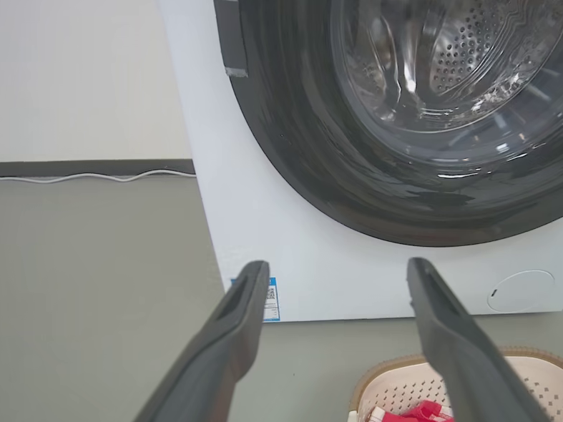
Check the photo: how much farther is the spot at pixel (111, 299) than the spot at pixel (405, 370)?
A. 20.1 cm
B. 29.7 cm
B
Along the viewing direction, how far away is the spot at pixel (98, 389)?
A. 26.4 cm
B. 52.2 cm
B
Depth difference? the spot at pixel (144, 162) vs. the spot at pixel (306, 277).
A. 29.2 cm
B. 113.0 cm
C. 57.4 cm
C
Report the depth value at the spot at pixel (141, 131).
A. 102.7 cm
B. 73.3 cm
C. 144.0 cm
A
